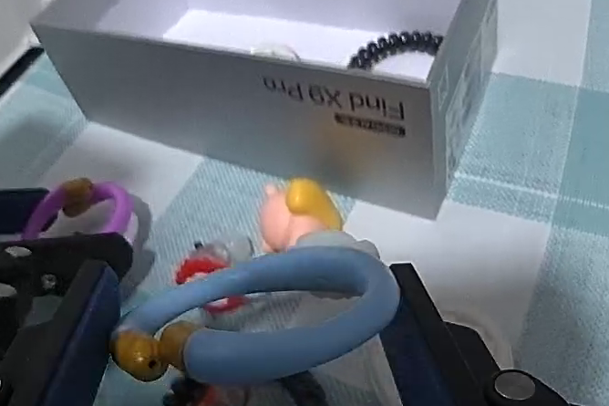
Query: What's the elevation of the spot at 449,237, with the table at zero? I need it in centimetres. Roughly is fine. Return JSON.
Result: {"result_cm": 0}
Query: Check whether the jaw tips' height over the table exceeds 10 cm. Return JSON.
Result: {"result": false}
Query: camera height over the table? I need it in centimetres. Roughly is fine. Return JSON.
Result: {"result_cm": 16}
